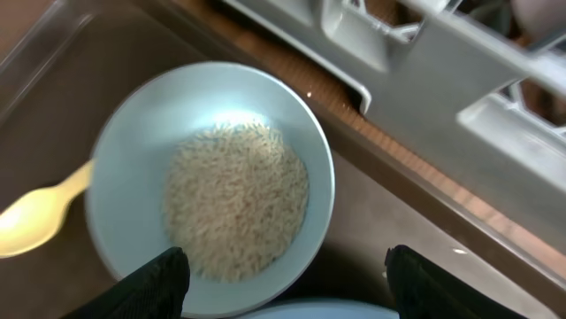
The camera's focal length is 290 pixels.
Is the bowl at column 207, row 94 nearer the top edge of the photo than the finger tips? Yes.
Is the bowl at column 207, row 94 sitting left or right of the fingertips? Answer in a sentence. Relative to my fingers, the bowl at column 207, row 94 is on my left.
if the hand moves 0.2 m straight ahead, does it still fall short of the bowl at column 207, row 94 no
